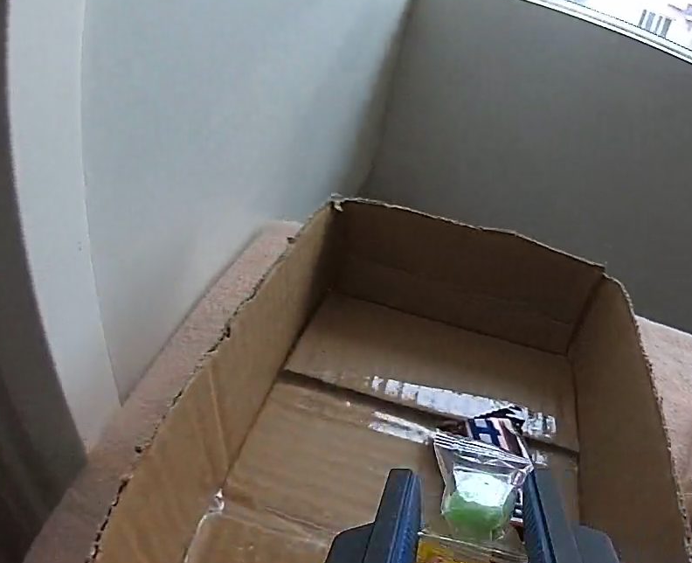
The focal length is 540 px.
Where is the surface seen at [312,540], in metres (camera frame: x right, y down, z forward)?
(-0.016, 0.097, 0.188)

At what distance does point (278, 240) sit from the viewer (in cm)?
39.3

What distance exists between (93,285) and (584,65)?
27.01 inches

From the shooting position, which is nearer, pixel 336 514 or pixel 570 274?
pixel 336 514

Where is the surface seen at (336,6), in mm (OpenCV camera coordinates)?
(-19, -230, 412)

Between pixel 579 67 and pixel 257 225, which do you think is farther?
pixel 579 67

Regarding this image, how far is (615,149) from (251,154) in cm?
57.1

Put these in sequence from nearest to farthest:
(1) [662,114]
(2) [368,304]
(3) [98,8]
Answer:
(3) [98,8] → (2) [368,304] → (1) [662,114]

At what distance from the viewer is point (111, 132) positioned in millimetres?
196

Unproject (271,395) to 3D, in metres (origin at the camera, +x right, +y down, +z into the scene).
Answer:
(-0.037, 0.053, 0.250)

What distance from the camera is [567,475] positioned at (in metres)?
0.227

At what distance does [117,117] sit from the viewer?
0.196 metres

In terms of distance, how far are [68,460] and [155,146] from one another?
14.3 cm

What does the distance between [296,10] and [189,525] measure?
0.318 metres

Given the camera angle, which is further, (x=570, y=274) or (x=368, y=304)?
(x=368, y=304)

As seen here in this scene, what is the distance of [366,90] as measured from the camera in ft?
2.025

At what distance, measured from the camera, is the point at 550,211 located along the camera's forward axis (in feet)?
2.523

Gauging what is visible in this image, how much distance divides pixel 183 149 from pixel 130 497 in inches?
7.10

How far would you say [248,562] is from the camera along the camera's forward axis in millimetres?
176

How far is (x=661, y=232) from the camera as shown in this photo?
72.8 centimetres

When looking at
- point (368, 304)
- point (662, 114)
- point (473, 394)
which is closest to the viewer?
point (473, 394)

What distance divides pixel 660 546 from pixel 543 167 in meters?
0.676

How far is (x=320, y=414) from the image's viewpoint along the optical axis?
244mm
